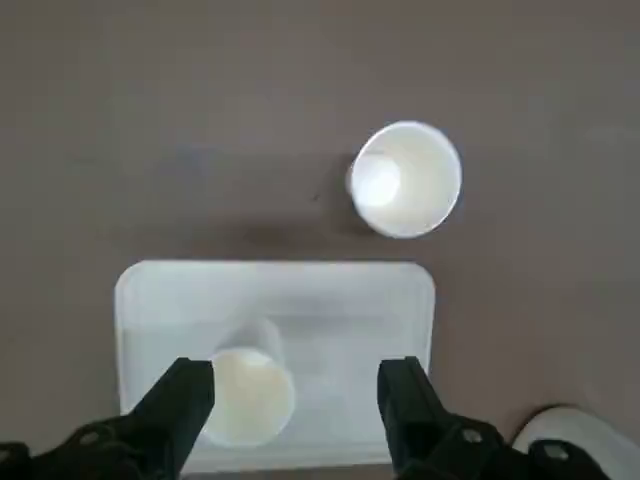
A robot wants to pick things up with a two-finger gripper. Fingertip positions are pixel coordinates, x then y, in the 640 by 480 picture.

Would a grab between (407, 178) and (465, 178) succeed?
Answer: Yes

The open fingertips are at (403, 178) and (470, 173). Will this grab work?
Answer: Yes

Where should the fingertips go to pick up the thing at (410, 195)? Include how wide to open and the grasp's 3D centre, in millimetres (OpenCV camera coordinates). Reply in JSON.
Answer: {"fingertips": [[398, 120], [399, 240]], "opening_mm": 90, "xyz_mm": [58, -48, 293]}

